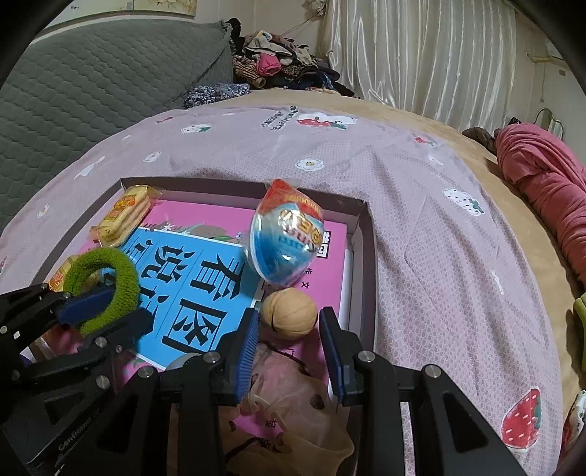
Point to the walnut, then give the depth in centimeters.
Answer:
(289, 309), 11.4 centimeters

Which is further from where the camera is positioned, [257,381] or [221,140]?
[221,140]

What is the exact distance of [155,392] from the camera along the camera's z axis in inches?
2.14

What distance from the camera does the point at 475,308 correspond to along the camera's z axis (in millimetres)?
142

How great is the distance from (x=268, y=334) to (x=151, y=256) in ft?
0.43

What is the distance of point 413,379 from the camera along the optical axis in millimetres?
66

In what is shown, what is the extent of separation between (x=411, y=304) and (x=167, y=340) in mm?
175

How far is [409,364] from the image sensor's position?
0.387 feet

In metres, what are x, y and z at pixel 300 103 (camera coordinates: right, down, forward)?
(0.036, -0.594, 0.728)

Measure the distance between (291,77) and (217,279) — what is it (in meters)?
1.64

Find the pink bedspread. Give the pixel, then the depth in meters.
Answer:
(403,183), 0.259 meters

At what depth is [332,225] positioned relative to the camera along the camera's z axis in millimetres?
202

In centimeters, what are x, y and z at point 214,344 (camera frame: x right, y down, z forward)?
(-4.9, 5.6, 13.0)

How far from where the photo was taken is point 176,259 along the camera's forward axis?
174 mm

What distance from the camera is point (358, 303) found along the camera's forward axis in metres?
0.14

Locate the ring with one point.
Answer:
(102, 289)

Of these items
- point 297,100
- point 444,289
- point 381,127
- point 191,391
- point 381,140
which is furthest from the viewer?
point 297,100

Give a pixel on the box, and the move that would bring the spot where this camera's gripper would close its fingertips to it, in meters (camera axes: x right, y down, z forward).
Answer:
(368,256), offset (0.054, -0.036, 0.025)

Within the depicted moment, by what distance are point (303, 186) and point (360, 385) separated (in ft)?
0.70

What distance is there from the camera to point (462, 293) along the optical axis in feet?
0.50

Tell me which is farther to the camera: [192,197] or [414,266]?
[192,197]
